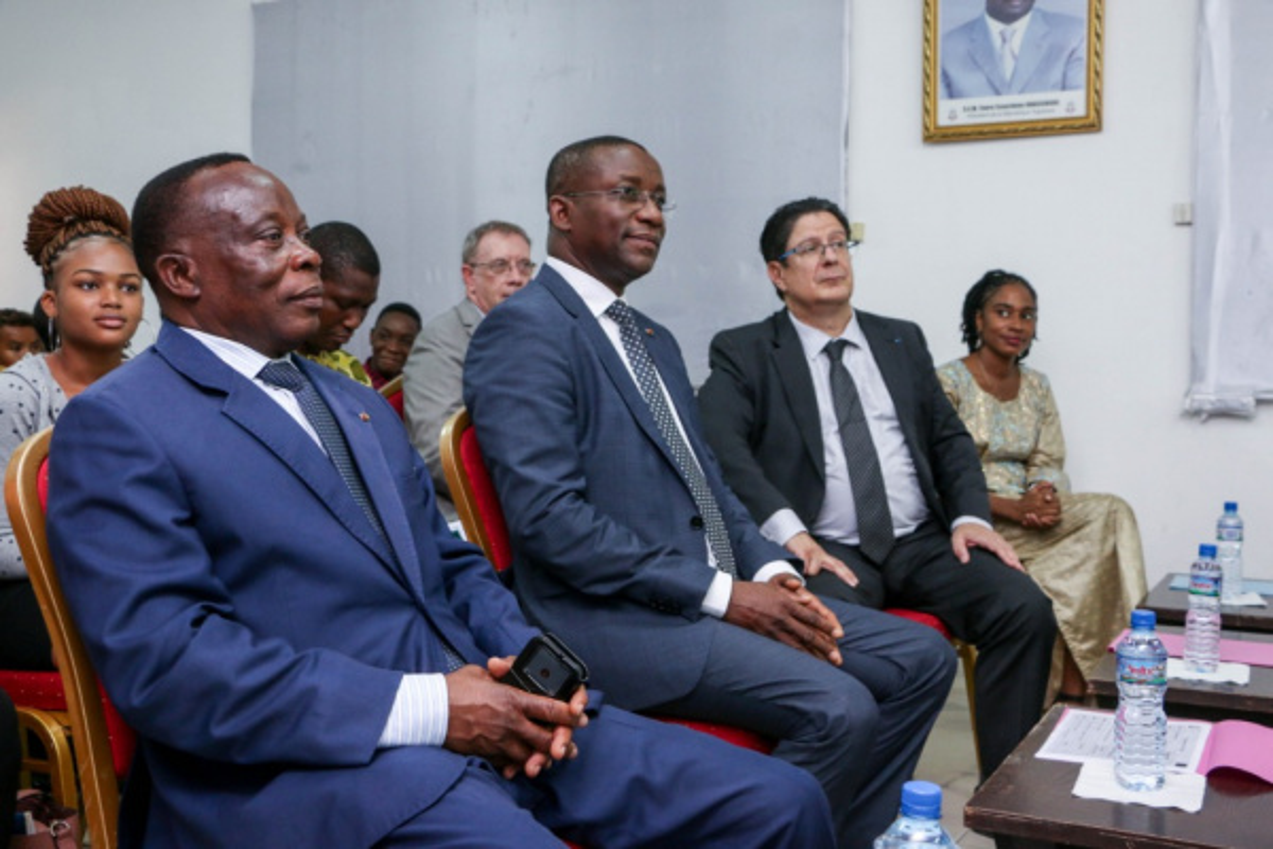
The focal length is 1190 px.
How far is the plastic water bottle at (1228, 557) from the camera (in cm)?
294.7
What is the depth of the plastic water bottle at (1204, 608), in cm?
218.0
